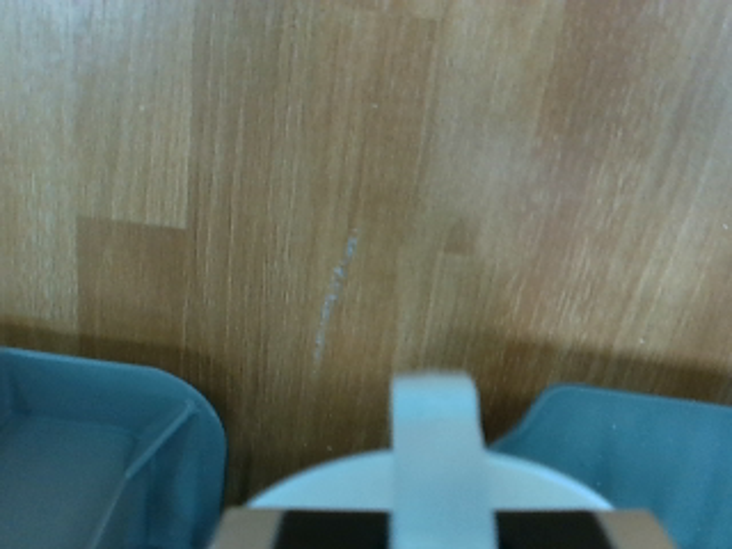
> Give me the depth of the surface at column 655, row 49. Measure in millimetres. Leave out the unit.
159
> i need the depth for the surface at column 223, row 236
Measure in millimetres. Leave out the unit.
179
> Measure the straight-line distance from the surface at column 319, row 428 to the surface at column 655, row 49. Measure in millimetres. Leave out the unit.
131
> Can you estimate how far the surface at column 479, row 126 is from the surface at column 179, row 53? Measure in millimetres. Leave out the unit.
71
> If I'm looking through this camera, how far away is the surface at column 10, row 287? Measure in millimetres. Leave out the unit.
185
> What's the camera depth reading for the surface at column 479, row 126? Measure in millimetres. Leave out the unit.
167
